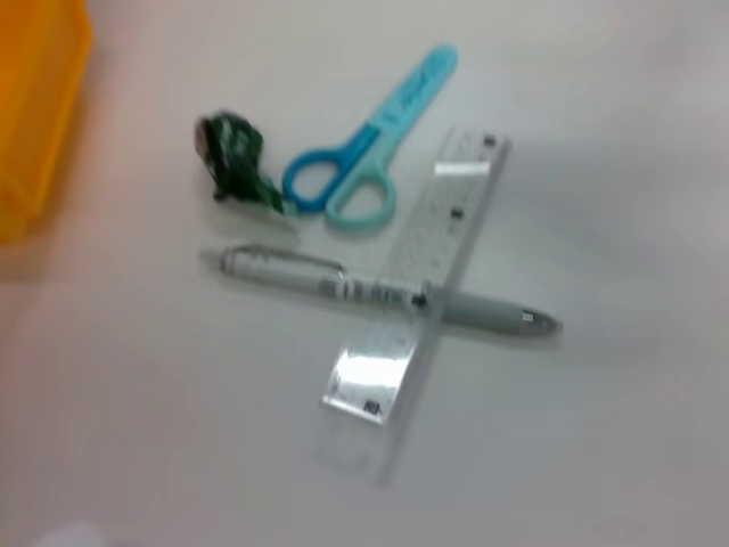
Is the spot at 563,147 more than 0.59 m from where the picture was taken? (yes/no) no
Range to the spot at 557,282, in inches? 11.6 in
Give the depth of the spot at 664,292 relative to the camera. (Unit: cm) 29.2 cm
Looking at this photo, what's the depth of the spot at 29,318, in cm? 28.7 cm
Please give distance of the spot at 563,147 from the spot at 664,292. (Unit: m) 0.085 m
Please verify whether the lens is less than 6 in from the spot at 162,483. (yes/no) no
